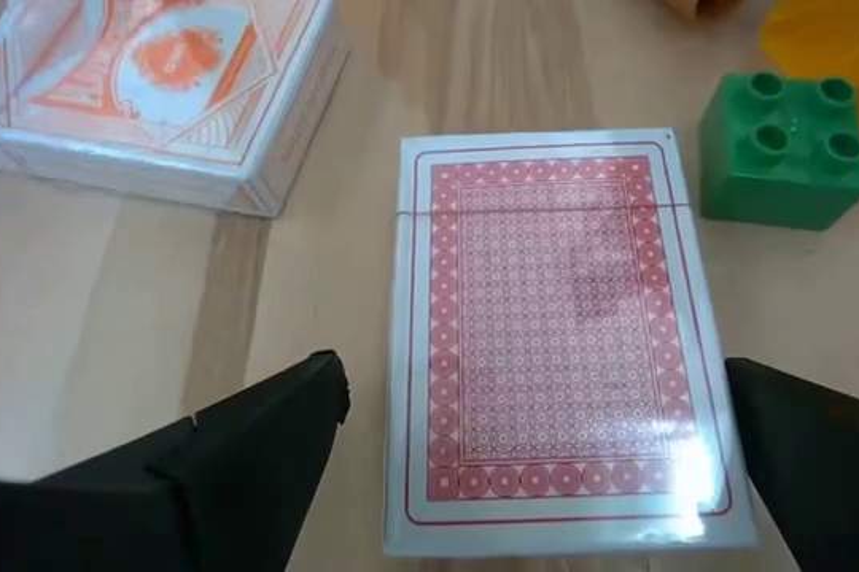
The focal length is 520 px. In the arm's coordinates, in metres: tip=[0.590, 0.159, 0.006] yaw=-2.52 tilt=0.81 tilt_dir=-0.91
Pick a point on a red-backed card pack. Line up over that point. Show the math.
Red-backed card pack: at (552, 336)
Spot straight below the gripper: (536, 376)
Offset right in the image ≈ 0.004 m
Offset up in the image ≈ 0.008 m
Image right, in the arm's axes = (cos(yaw), sin(yaw)) = (cos(-2.52), sin(-2.52)) = (-0.813, -0.582)
Image up, in the arm's axes = (-sin(yaw), cos(yaw)) = (0.582, -0.813)
Move = offset right × image right + offset up × image up = 0.004 × (-0.813, -0.582) + 0.008 × (0.582, -0.813) = (0.001, -0.009) m
Goal = tip + move = (0.590, 0.159) + (0.001, -0.009) = (0.591, 0.150) m
Distance to move = √(0.001² + (-0.009)²) = 0.009 m
Already lined up (within 0.02 m)? 0.009 < 0.02, so yes
